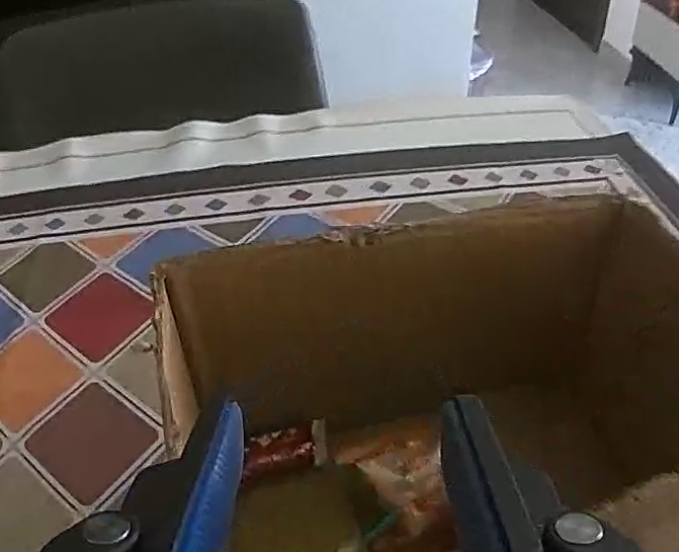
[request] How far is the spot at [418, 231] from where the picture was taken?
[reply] 270 mm
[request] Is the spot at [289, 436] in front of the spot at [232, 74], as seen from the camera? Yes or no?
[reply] yes
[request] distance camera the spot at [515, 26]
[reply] 2844 mm
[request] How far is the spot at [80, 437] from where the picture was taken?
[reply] 356 mm
